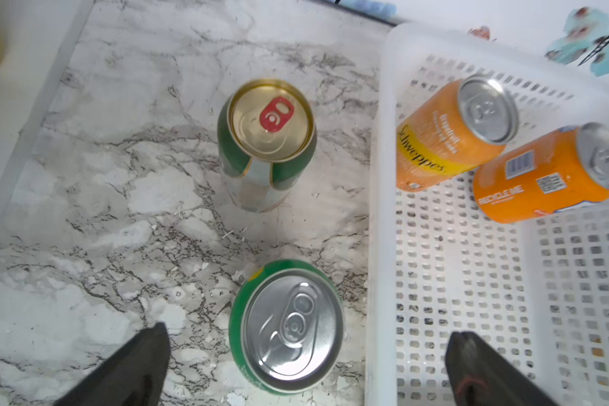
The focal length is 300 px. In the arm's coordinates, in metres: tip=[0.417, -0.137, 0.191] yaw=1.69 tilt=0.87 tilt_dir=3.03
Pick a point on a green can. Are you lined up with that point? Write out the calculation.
Green can: at (287, 327)
Spot straight below the gripper: (274, 327)
Error right in the image ≈ 0.007 m
Error up in the image ≈ 0.000 m
Image right, in the arm's axes = (cos(yaw), sin(yaw)) = (cos(1.69), sin(1.69)) = (-0.119, 0.993)
Image up, in the arm's axes = (-sin(yaw), cos(yaw)) = (-0.993, -0.119)
Move = error right × image right + error up × image up = 0.007 × (-0.119, 0.993) + 0.000 × (-0.993, -0.119) = (-0.001, 0.007) m
Target = tip + move = (0.417, -0.137) + (-0.001, 0.007) = (0.416, -0.130) m
Length of the move = √((-0.001)² + 0.007²) = 0.007 m
Lined up (within 0.02 m)? 0.007 < 0.02, so yes
